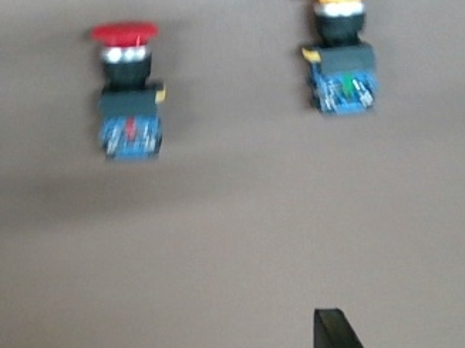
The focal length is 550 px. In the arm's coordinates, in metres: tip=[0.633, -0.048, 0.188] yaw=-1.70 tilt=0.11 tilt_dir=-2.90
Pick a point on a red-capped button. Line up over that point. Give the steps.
Red-capped button: at (130, 88)
Where the gripper would land: (156, 160)
Gap right in the image ≈ -0.014 m
Gap up in the image ≈ 0.043 m
Image right, in the arm's axes = (cos(yaw), sin(yaw)) = (cos(-1.70), sin(-1.70)) = (-0.129, -0.992)
Image up, in the arm's axes = (-sin(yaw), cos(yaw)) = (0.992, -0.129)
Move = gap right · image right + gap up · image up = -0.014 · (-0.129, -0.992) + 0.043 · (0.992, -0.129) = (0.044, 0.008) m
New position = tip + move = (0.633, -0.048) + (0.044, 0.008) = (0.677, -0.040) m
Distance to move = √(0.044² + 0.008²) = 0.045 m
Already lined up (within 0.02 m)? 0.045 ≥ 0.02, so no
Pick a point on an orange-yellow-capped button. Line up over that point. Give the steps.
Orange-yellow-capped button: at (343, 56)
Where the gripper would land: (156, 160)
Gap right in the image ≈ 0.109 m
Gap up in the image ≈ 0.062 m
Image right, in the arm's axes = (cos(yaw), sin(yaw)) = (cos(-1.70), sin(-1.70)) = (-0.129, -0.992)
Image up, in the arm's axes = (-sin(yaw), cos(yaw)) = (0.992, -0.129)
Move = gap right · image right + gap up · image up = 0.109 · (-0.129, -0.992) + 0.062 · (0.992, -0.129) = (0.047, -0.116) m
New position = tip + move = (0.633, -0.048) + (0.047, -0.116) = (0.680, -0.164) m
Distance to move = √(0.047² + (-0.116)²) = 0.125 m
Already lined up (within 0.02 m)? 0.125 ≥ 0.02, so no
